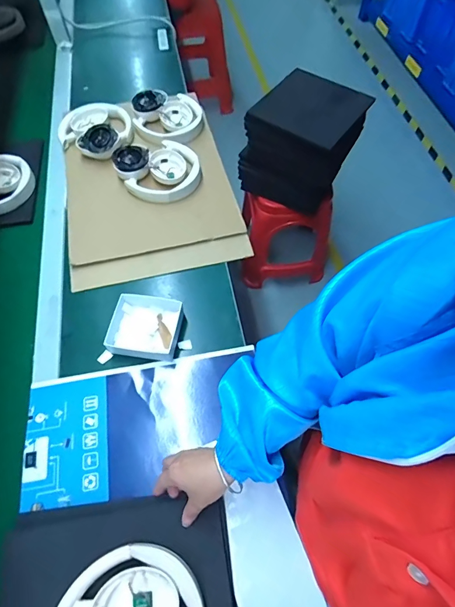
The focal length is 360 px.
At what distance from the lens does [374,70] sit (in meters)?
2.24

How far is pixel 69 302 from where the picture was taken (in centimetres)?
63.6

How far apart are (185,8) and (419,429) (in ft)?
6.76

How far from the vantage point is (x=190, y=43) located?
2.07m

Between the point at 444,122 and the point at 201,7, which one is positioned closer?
the point at 201,7

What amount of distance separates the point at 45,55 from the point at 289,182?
0.80 metres

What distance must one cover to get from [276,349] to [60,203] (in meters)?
0.59

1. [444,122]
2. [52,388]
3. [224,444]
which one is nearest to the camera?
[224,444]

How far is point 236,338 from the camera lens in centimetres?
60.7

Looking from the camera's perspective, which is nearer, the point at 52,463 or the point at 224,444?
the point at 224,444

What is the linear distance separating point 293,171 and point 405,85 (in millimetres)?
1582

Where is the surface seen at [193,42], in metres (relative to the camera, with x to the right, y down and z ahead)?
(-0.194, -1.504, 2.088)

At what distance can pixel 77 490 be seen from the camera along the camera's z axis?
49.3cm

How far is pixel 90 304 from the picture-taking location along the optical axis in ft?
2.10

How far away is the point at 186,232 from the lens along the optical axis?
32.66 inches

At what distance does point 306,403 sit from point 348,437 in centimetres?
11.4

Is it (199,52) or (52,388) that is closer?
(52,388)

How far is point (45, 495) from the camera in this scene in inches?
19.22

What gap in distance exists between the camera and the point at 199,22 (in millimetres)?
1717

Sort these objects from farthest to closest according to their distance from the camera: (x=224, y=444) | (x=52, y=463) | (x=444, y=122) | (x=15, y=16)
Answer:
(x=444, y=122) > (x=15, y=16) > (x=52, y=463) > (x=224, y=444)

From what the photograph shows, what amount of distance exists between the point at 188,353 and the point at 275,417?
0.25 m

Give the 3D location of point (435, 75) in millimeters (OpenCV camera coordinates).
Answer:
(1128, -1236, 1961)

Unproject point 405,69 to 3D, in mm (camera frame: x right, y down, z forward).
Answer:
(1024, -1351, 2085)
